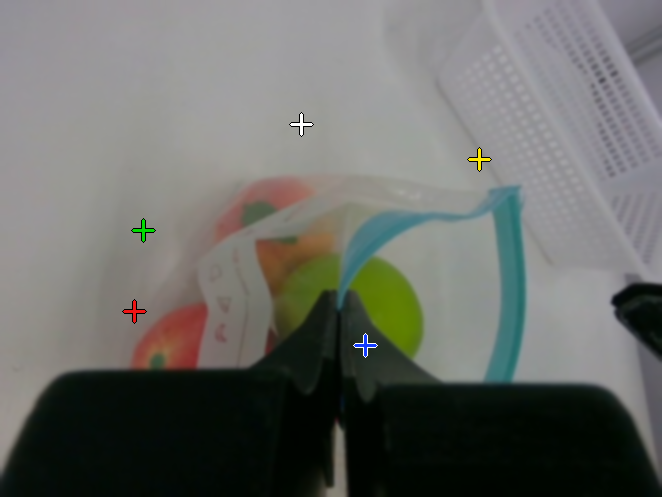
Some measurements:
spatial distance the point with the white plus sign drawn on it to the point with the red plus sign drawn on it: 0.196 metres
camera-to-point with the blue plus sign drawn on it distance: 0.093 metres
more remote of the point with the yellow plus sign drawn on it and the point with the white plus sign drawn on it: the point with the yellow plus sign drawn on it
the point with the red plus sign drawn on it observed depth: 0.241 metres
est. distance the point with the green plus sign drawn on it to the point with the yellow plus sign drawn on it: 0.368 metres
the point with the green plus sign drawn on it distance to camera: 0.254 metres
